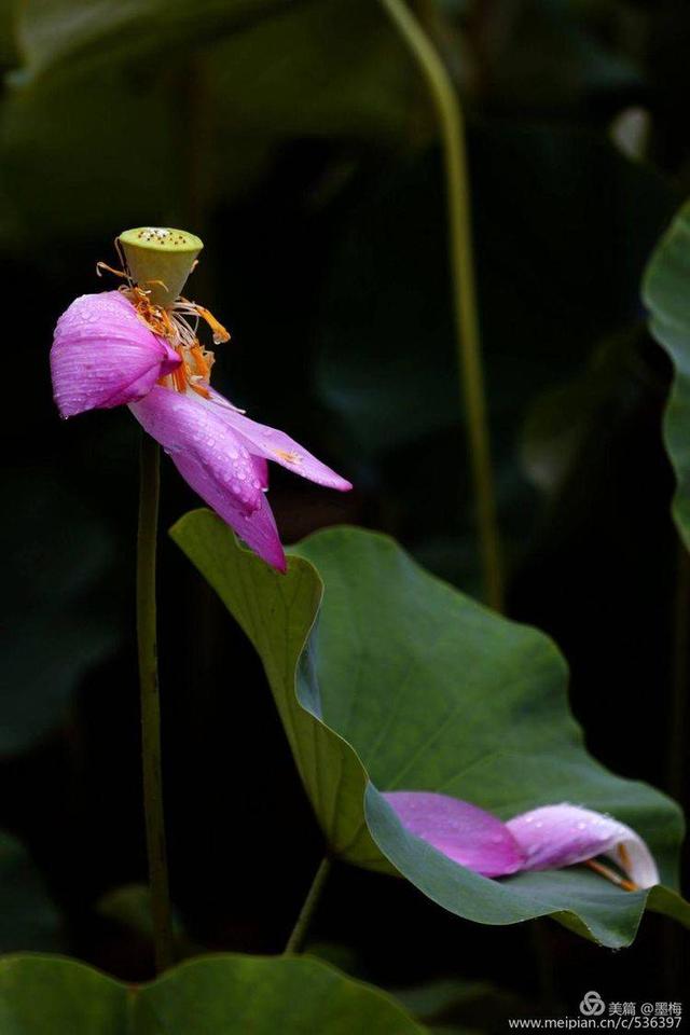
> Checking: how far is the lotus seed pod seen at <160, 260> from my camera right now? No need to be exact.
~72 cm
> From the viewpoint of this shot, is the pink lotus petal seen at <581, 841> under 60 cm away?
No
> What distance separates the lotus flower seen at <176, 403> from the camera? No need to be exact.
~71 cm
> Could you estimate how far the green stem seen at <150, 700> is from the camera? No need to be exact.
~75 cm
> Does pixel <358, 630> appear deeper in the image than pixel <119, 315>?
Yes
> Between the green stem seen at <150, 700> and the lotus flower seen at <176, 403>, how far is it? No need to be exact.
~12 cm
> Tell me how far into the scene pixel <508, 692> sits, measured from the camera. No need to be exact.
~93 cm
> Checking: how far is the lotus seed pod seen at <160, 260> from the pink lotus petal seen at <581, 841>? No need to be exact.
~31 cm
